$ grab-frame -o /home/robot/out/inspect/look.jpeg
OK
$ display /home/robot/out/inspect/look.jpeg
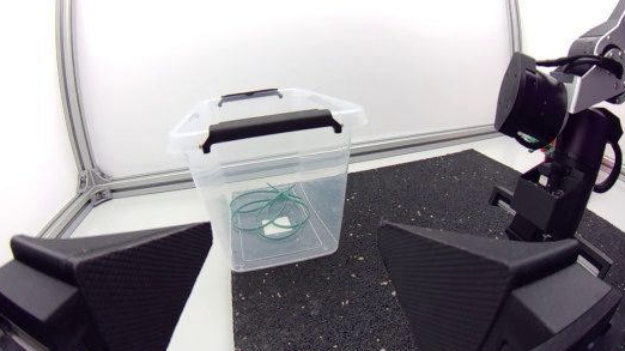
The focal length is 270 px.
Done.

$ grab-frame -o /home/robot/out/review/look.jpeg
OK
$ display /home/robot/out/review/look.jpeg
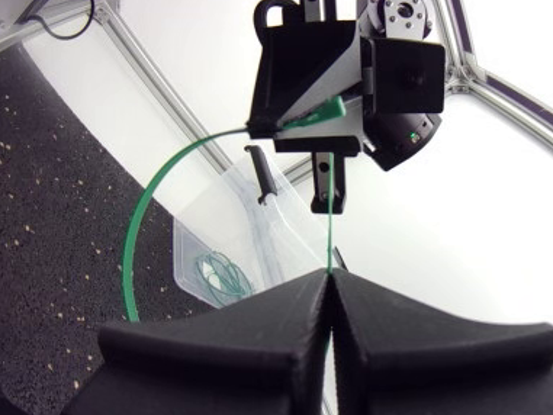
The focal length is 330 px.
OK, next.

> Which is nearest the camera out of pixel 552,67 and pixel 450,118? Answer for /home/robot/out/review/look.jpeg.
pixel 552,67
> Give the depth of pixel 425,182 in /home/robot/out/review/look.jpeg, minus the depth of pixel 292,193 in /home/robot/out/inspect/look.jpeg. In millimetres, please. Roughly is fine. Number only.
466
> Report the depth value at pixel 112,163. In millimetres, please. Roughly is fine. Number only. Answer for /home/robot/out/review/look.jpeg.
418
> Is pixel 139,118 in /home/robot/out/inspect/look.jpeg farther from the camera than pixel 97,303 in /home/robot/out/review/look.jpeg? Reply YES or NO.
YES
